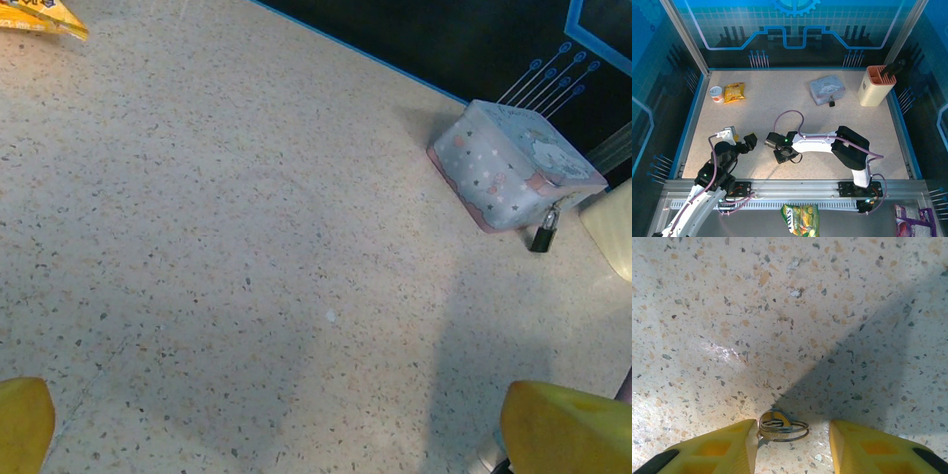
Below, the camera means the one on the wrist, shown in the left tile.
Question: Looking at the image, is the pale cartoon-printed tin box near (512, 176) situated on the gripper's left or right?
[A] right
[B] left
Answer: A

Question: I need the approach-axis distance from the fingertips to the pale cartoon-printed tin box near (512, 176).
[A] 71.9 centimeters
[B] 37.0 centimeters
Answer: B

